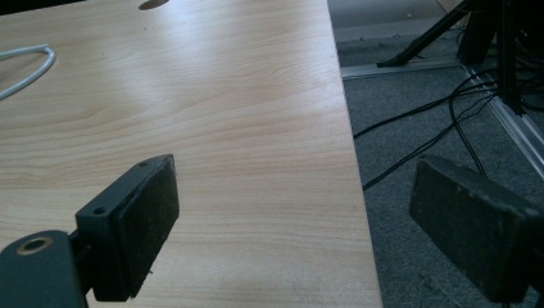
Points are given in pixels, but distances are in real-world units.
Distance between point (276, 254) and point (172, 26) please
12.4 inches

between point (395, 136) and point (250, 150) which is further from camera
point (395, 136)

Estimate how far from the lens point (494, 250) is.
2.5 inches

How far into the scene is point (276, 254), counting from the camera?
5.1 inches

Tell me the distance between the camera and point (59, 155).
8.1 inches

What depth does the camera see point (193, 234) at?
5.7 inches

Estimate how far from the lens point (172, 26) is.
13.3 inches

In the actual world, point (395, 136) is how far from point (494, 250)?
41.8 inches

